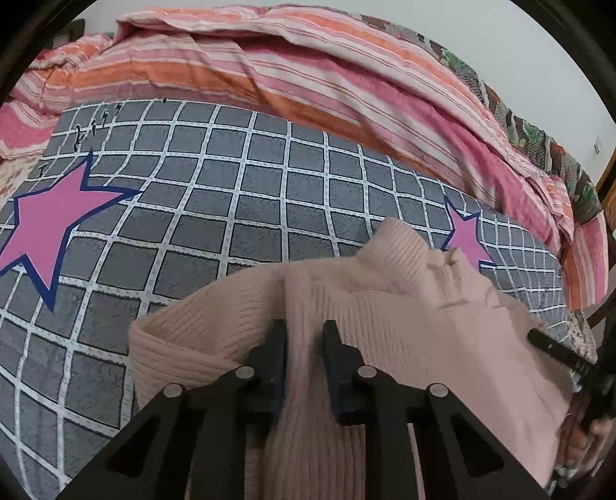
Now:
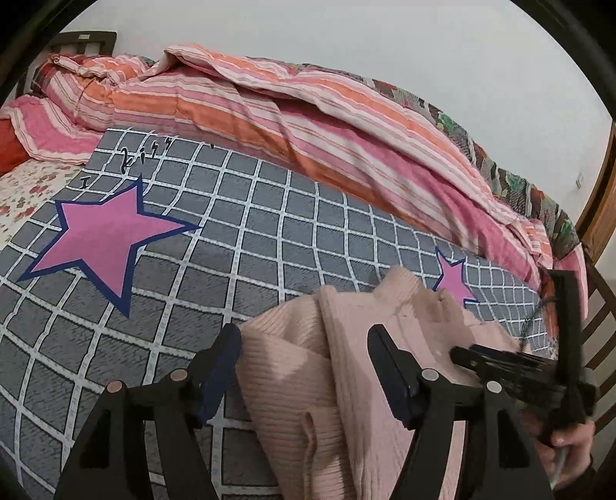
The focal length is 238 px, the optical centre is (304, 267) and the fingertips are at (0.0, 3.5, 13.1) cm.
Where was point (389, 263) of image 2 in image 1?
[384, 214]
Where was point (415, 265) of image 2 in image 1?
[418, 218]
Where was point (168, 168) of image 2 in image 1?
[118, 134]
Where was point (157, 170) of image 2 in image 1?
[107, 139]
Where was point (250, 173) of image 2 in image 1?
[205, 120]
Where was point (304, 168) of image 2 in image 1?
[276, 108]
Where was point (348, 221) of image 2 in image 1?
[329, 164]
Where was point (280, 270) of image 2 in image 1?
[228, 232]
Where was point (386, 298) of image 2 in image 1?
[373, 265]
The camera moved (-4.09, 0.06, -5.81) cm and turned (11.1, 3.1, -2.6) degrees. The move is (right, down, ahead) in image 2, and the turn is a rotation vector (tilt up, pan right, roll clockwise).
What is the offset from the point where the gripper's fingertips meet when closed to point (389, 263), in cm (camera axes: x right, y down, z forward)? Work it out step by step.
Same point in image 1: (384, 214)
Lens distortion: small
With the camera's turn undone = (384, 214) rotated by (-11.1, -3.1, 2.6) degrees = (369, 265)
Shift in x = 369 - 389 = -20 px
Pixels from centre = 369 - 304 = 65 px
Depth = (focal length * move right - pixels from centre * move ahead) / shift = (238 * (-4.09) - 65 * (-5.81)) / (-20) = (-973.42 - (-377.65)) / (-20) = -595.77 / (-20) = 29.8 cm
Right of the camera: about 11.1 cm
Down from the camera: about -0.6 cm
Offset = (right, down, depth) - fingertips = (11.1, -0.6, 29.8) - (0.0, 3.5, 13.1) = (11.1, -4.1, 16.7) cm
Is that point where the fingertips would close? no
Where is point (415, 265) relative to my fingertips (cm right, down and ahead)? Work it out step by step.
Same point in image 1: (418, 218)
Lens distortion: noticeable, but triangulation still works here
With the camera's turn undone = (418, 218) rotated by (-11.1, -3.1, 2.6) degrees = (402, 270)
Shift in x = 402 - 415 = -13 px
Pixels from centre = 402 - 304 = 98 px
Depth = (focal length * move right - pixels from centre * move ahead) / shift = (238 * (-4.09) - 98 * (-5.81)) / (-13) = (-973.42 - (-569.38)) / (-13) = -404.04 / (-13) = 31.1 cm
Right of the camera: about 15.7 cm
Down from the camera: about -0.2 cm
Offset = (right, down, depth) - fingertips = (15.7, -0.2, 31.1) - (0.0, 3.5, 13.1) = (15.7, -3.7, 18.0) cm
Is that point where the fingertips would close? no
